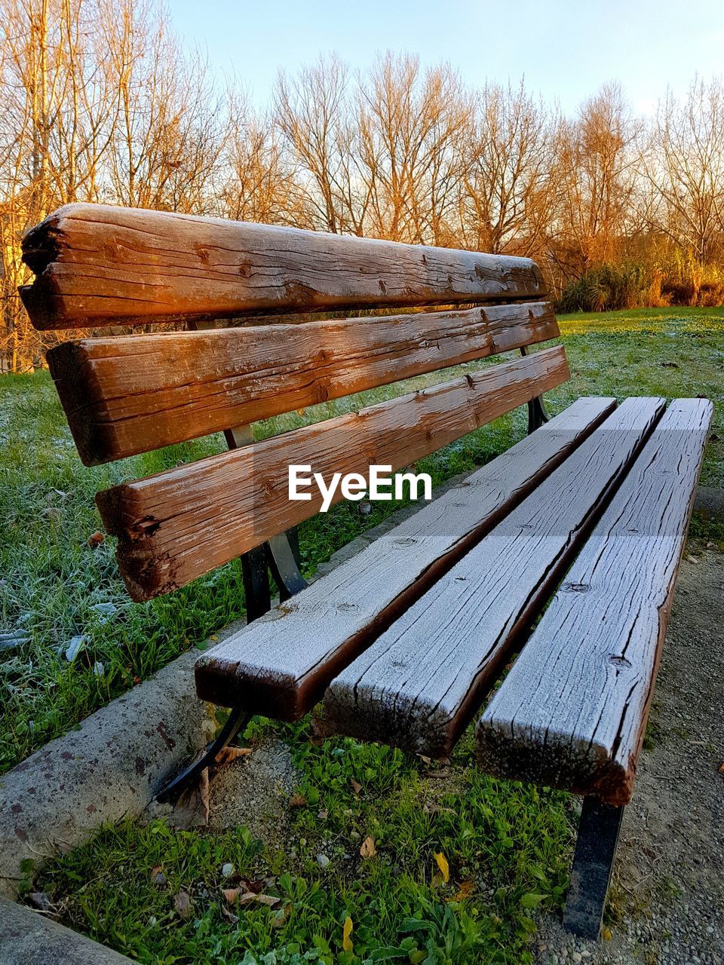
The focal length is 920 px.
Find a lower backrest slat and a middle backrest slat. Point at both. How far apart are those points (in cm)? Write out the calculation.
Lower backrest slat: at (259, 474), depth ≈ 183.8 cm
Middle backrest slat: at (264, 372), depth ≈ 188.8 cm
Difference across the image ≈ 21.0 cm
Depth difference = 188.8 − 183.8 = 5.0 cm
Straight-line distance = √(difference across the image² + depth difference²) = √(21.0² + 5.0²) = 21.6 cm
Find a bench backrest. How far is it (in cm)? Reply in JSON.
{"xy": [264, 363], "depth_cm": 188.8}
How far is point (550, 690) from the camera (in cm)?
136.2
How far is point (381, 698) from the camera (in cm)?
137.0
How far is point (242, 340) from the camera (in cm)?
183.0
